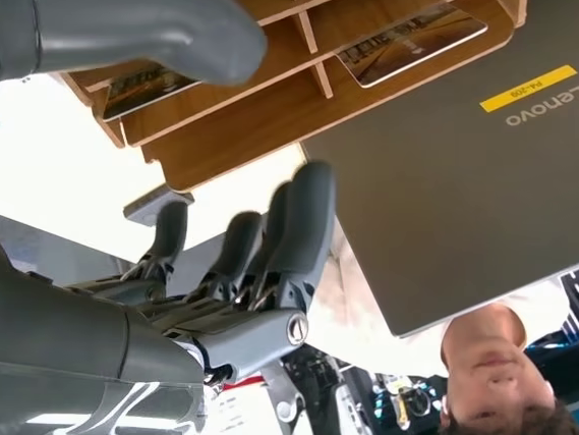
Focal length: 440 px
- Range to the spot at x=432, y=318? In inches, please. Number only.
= 11.5
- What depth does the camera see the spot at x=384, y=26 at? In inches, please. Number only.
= 8.1
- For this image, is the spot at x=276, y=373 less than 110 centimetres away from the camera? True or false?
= false
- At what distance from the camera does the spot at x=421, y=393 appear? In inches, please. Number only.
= 177.1
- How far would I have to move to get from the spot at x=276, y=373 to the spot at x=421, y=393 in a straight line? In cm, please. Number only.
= 308.9
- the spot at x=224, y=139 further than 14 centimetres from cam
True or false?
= true
